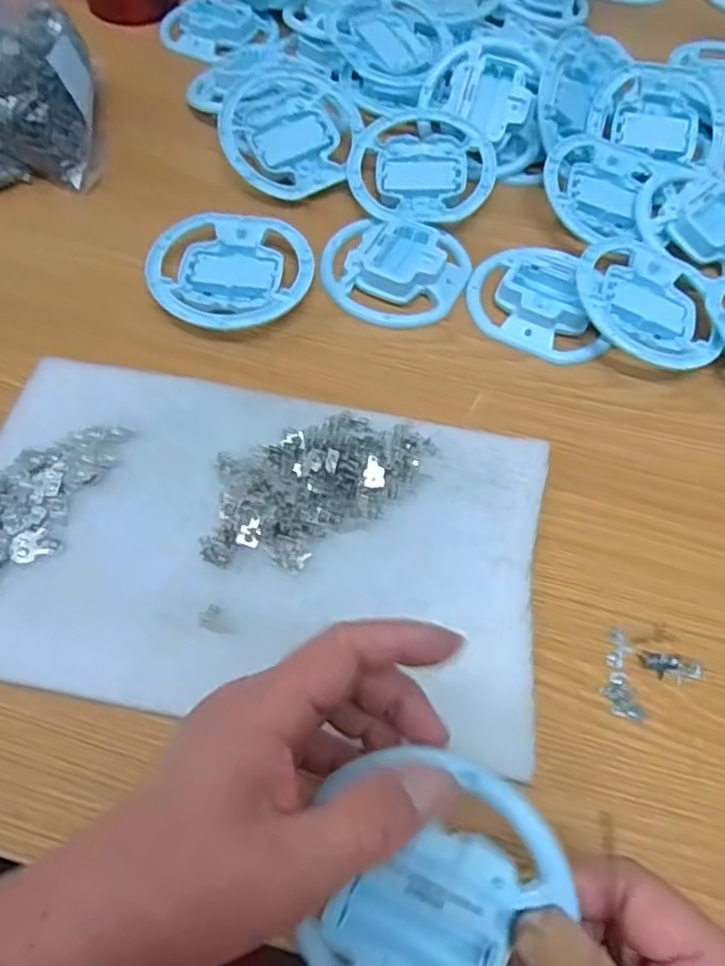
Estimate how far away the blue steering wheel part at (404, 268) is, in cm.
46.7
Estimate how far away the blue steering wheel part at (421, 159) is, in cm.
50.2
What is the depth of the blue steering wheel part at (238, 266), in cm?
45.5
